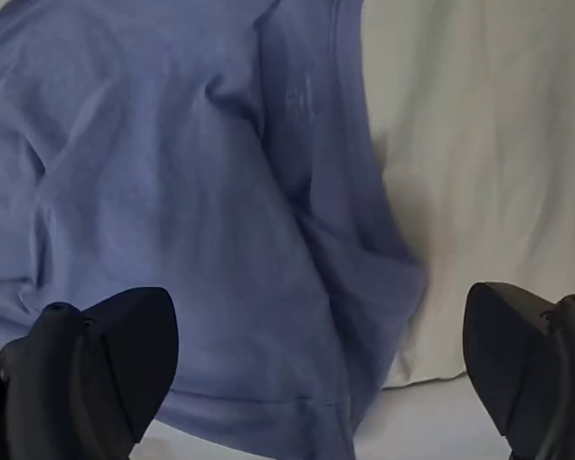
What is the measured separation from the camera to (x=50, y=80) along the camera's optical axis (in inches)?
12.29

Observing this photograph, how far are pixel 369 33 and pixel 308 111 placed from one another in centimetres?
5.6

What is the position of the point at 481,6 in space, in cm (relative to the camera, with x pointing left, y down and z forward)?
(-10.5, -11.5, 14.7)

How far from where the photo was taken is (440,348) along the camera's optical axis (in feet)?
0.49

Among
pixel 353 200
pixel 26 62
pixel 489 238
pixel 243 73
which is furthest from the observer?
pixel 26 62

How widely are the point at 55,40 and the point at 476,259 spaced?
1.413 feet

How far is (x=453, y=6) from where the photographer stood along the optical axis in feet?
0.50

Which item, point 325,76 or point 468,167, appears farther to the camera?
point 325,76

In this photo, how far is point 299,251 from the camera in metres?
0.19

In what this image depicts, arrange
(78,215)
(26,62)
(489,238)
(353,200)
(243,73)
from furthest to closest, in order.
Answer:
(26,62)
(78,215)
(243,73)
(353,200)
(489,238)

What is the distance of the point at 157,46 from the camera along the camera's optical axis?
0.25 m

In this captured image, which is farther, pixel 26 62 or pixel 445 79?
pixel 26 62

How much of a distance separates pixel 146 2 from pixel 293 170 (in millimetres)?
194

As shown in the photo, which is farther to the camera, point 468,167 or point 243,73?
point 243,73

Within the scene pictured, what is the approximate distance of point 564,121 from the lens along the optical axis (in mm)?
131

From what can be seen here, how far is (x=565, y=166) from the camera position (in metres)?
0.13

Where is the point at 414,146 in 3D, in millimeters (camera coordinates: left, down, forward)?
(-60, -38, 158)

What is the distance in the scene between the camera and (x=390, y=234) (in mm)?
160

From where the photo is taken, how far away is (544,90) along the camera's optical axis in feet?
0.44

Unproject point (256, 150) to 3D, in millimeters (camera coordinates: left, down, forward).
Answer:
(17, -42, 189)

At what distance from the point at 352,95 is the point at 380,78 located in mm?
17

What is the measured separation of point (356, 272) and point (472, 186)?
0.07 m

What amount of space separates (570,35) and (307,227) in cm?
17.6
